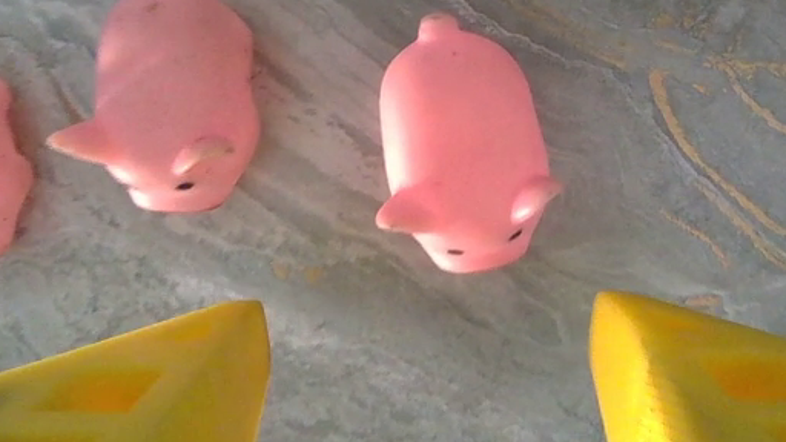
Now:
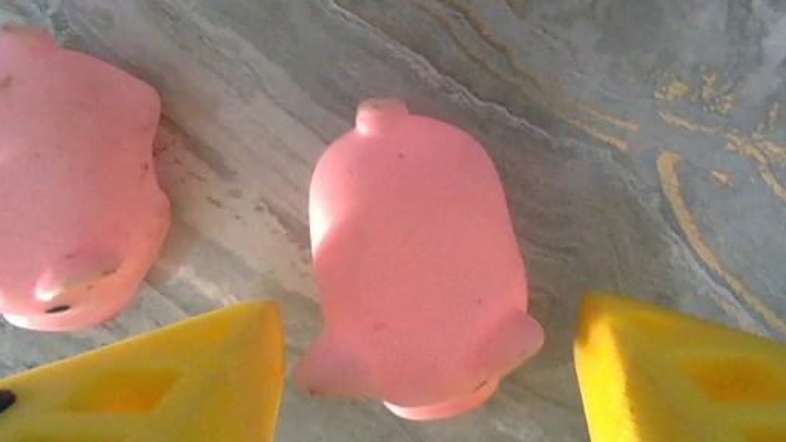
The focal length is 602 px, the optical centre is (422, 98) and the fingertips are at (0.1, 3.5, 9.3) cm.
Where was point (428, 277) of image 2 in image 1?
[475, 146]
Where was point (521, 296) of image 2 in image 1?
[545, 168]
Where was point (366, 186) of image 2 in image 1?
[428, 77]
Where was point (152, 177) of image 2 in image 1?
[250, 91]
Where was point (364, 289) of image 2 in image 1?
[427, 155]
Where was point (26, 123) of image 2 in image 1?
[167, 38]
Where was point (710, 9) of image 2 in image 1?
out of view
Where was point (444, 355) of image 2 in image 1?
[487, 208]
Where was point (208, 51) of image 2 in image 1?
out of view
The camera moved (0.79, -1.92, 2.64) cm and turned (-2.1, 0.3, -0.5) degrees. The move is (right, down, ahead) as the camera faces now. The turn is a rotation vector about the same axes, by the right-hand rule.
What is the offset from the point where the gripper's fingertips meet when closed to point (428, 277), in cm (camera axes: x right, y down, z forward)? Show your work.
In image 1: (475, 146)
Lens distortion: small
Without the rotation = (475, 146) rotated by (2.1, -0.3, 0.5) degrees = (471, 124)
Parallax in y = 124 - 277 = -153 px
Pixels from centre = 124 - 98 = 26 px
Depth = (focal length * move down - pixels from centre * move ahead) / parallax = (602 * (-1.92) - 26 * 2.64) / (-153) = (-1155.84 - 68.64) / (-153) = -1224.48 / (-153) = 8.0 cm
Right of the camera = (x - centre x) * depth / focal length = (428 - 422) * 8.0 / 602 = 0.1 cm
Down from the camera = (y - centre y) * depth / focal length = (277 - 98) * 8.0 / 602 = 2.4 cm
From the fingertips = (right, down, depth) - fingertips = (0.1, 2.4, 8.0) - (0.1, 3.5, 9.3) = (0.0, -1.1, -1.3) cm
Between the fingers? maybe
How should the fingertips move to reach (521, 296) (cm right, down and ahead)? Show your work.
In image 1: (545, 168)
Lens distortion: small
Without the rotation = (545, 168) rotated by (2.1, -0.3, 0.5) degrees = (541, 147)
Parallax in y = 147 - 296 = -149 px
Pixels from centre = 147 - 98 = 49 px
Depth = (focal length * move down - pixels from centre * move ahead) / parallax = (602 * (-1.92) - 49 * 2.64) / (-149) = (-1155.84 - 129.36) / (-149) = -1285.2 / (-149) = 8.6 cm
Right of the camera = (x - centre x) * depth / focal length = (521 - 422) * 8.6 / 602 = 1.4 cm
Down from the camera = (y - centre y) * depth / focal length = (296 - 98) * 8.6 / 602 = 2.8 cm
From the fingertips = (right, down, depth) - fingertips = (1.4, 2.8, 8.6) - (0.1, 3.5, 9.3) = (1.3, -0.7, -0.7) cm
Between the fingers? yes
